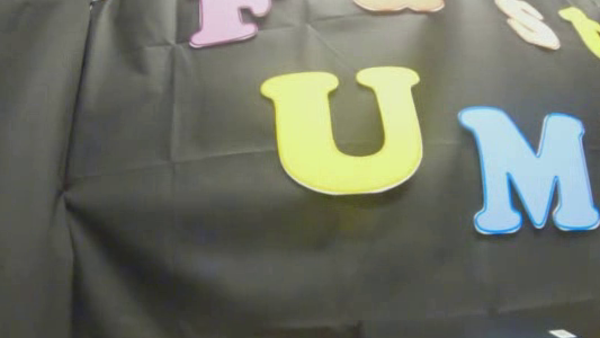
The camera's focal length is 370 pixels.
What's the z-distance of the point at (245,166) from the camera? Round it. Approximately 31 inches.
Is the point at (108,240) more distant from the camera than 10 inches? Yes.
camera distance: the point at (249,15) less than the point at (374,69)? No.
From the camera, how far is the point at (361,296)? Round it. It's about 27 inches away.
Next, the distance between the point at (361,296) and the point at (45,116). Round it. Close to 34 inches.
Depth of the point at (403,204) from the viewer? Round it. Around 29 inches.
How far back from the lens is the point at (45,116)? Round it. Its depth is about 28 inches.
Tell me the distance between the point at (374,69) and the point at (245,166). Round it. It's about 16 inches.
